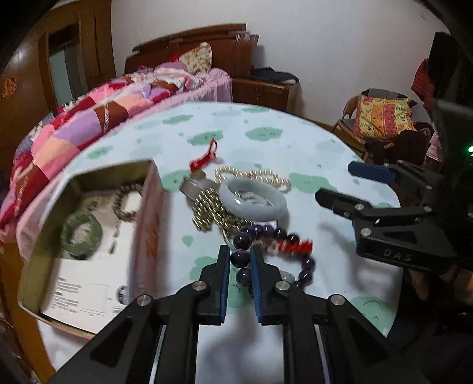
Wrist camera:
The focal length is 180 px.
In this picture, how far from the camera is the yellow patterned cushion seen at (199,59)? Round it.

approximately 129 cm

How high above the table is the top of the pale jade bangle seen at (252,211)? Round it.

approximately 3 cm

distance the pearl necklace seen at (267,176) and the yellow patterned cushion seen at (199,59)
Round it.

approximately 174 cm

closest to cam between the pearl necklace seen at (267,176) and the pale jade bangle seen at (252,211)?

the pale jade bangle

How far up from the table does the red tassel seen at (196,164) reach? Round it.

approximately 2 cm

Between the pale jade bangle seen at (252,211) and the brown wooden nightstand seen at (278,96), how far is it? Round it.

approximately 150 cm

